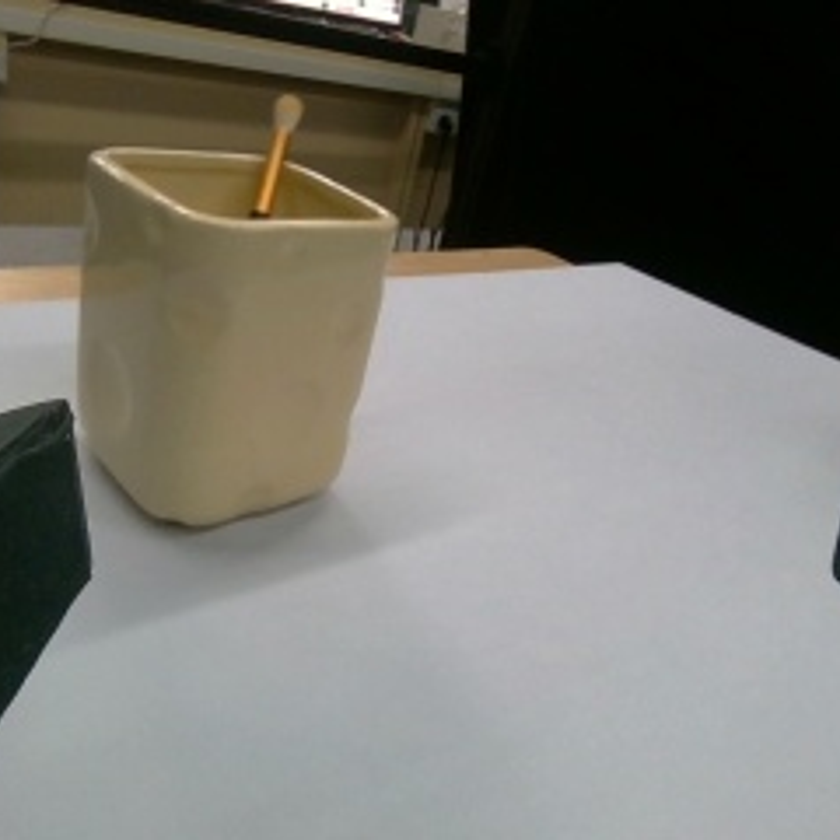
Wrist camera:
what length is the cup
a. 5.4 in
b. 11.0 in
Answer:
a
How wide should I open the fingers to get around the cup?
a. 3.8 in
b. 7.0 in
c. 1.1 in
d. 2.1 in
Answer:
a
